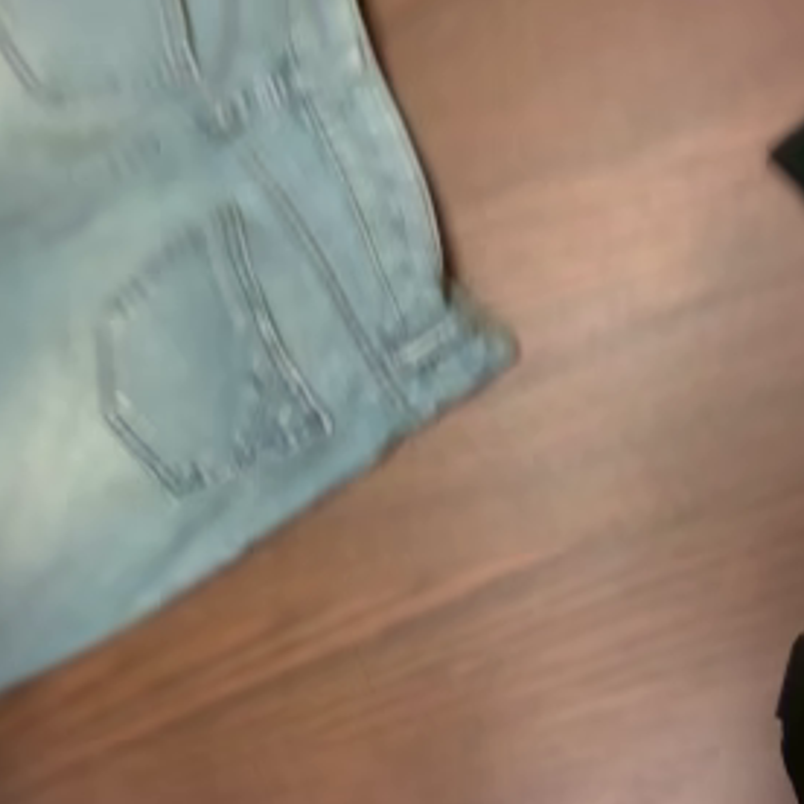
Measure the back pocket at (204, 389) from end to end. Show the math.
Physical size ≈ 12.7 cm
Edge pixels: (152, 264), (239, 473)
Size in the image = √((239 - 152)² + (473 - 264)²) = 226 px
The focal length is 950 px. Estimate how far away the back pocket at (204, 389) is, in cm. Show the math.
Depth = focal length · physical size / size in the image = 950 · 12.7 / 226 = 53.4 cm
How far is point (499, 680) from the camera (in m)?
0.452
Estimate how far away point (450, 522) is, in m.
0.464
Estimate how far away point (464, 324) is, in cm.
46.3
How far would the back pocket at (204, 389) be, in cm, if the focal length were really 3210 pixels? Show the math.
Depth = focal length · physical size / size in the image = 3210 · 12.7 / 226 = 180.4 cm
